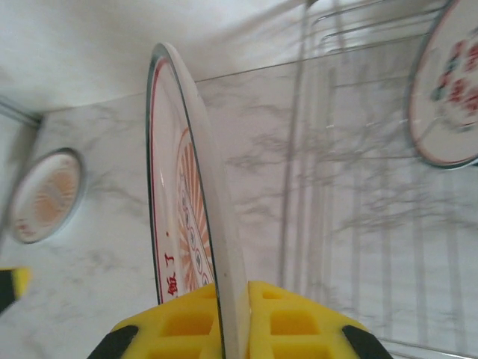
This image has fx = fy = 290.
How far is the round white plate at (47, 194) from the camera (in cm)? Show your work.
Physical span: about 20.6 cm
Edges: (16, 237), (78, 154)
Span in pixels = sqrt((78 - 16)^2 + (237 - 154)^2) = 104 px
Distance from the camera = focal length * physical span / span in pixels = 290 * 20.6 / 104 = 57.4 cm
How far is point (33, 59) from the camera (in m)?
0.542
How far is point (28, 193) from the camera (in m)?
0.631
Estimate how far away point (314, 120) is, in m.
0.424
